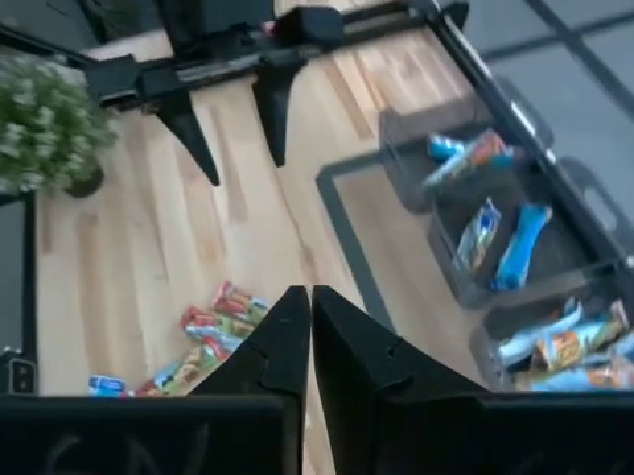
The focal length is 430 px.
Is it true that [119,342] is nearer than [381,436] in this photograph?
No

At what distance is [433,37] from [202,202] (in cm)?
50.3

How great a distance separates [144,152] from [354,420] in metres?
0.688

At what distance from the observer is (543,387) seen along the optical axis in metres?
0.472

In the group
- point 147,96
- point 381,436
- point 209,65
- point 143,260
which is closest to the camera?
point 381,436

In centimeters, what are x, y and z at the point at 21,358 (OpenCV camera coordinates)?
(-36.3, 14.9, 49.5)

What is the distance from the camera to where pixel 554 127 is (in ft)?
5.674

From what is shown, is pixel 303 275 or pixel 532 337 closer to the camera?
pixel 532 337

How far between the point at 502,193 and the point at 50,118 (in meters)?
0.575

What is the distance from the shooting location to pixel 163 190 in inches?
25.19

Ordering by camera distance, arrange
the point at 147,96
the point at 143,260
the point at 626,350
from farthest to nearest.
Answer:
1. the point at 143,260
2. the point at 626,350
3. the point at 147,96

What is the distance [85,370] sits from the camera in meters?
0.517

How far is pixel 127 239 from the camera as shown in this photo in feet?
1.975

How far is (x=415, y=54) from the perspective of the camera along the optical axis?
2.480 feet

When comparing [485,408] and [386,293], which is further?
[386,293]

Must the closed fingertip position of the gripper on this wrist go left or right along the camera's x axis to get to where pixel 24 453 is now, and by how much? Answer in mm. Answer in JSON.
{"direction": "left", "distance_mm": 23}

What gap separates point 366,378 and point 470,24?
230.4 cm

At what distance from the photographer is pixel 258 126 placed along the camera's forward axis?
2.274 ft

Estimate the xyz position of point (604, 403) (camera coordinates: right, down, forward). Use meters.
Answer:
(0.025, 0.014, 0.039)

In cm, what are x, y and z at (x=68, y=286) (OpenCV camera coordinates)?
(-34.8, 6.9, 56.9)

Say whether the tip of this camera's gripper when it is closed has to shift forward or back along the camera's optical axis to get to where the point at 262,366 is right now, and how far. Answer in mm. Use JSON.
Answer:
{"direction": "back", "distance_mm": 44}

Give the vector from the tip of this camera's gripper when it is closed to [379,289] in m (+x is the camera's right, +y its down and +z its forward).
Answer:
(0.078, 0.049, 0.453)

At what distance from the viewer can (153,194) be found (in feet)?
2.087

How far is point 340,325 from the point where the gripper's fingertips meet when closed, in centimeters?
2.7

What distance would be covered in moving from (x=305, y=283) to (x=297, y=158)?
203mm

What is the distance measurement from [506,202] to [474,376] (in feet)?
0.781

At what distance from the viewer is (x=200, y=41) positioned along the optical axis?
281mm
